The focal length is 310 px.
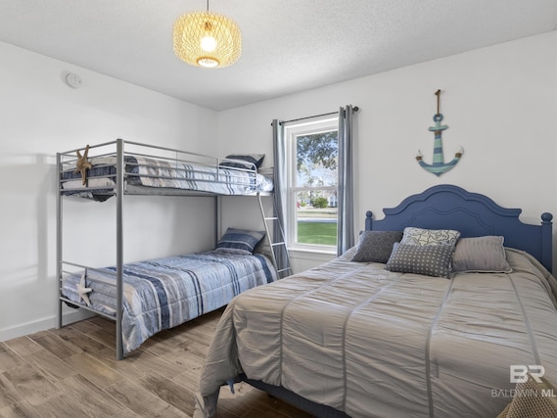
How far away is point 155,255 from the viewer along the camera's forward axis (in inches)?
143

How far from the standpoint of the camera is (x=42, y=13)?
85.0 inches

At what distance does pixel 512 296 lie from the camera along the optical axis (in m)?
1.61

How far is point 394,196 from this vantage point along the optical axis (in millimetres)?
3088

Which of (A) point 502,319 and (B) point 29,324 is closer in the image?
(A) point 502,319

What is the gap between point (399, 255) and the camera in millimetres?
2272

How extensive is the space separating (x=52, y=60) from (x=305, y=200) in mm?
2898

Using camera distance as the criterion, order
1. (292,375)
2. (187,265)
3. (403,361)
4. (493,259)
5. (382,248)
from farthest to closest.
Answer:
(187,265), (382,248), (493,259), (292,375), (403,361)

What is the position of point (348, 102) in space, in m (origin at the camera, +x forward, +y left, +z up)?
(3.34, -0.77, 1.16)

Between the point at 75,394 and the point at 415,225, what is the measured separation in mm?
2879

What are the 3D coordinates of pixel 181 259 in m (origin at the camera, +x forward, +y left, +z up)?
(3.42, 1.08, -0.57)

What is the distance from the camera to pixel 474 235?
103 inches

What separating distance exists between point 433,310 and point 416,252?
0.86 m

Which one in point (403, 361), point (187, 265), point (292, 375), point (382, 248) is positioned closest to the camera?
point (403, 361)

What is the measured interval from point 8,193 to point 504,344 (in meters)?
3.44

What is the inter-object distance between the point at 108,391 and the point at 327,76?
3.25 meters

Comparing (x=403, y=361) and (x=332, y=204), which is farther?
(x=332, y=204)

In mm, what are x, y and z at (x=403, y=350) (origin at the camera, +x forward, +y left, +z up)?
(1157, -471, -533)

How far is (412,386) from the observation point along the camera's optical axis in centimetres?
112

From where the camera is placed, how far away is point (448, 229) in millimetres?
2723

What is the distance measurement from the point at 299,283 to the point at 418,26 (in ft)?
6.97

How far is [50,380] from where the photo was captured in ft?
6.46
